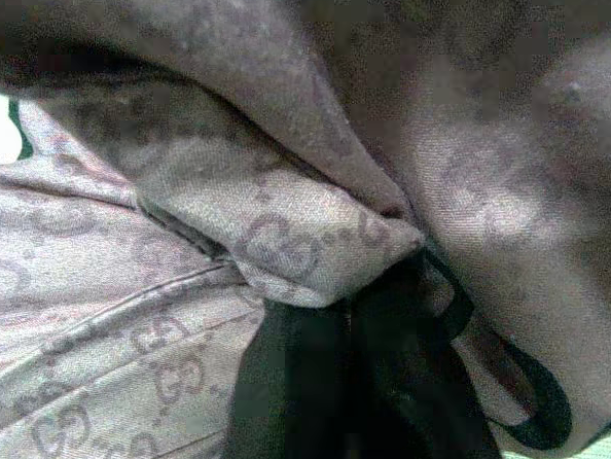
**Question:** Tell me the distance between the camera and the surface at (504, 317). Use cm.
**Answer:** 8.0 cm

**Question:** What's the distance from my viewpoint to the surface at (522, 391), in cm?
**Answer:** 8.4 cm

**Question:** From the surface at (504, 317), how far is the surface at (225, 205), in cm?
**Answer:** 5.6 cm

